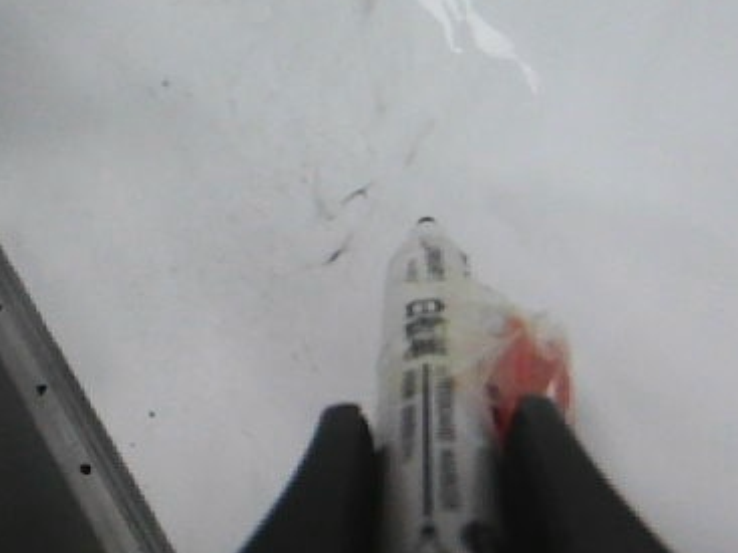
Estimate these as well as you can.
Depth of pixel (298, 487) from the viewer in centimetres?

9.4

Is pixel (664, 457) located more distant from the camera compared to pixel (41, 312)? (Y/N)

N

Could you estimate how far pixel (562, 71) is from the camera in centimetres?

20.8

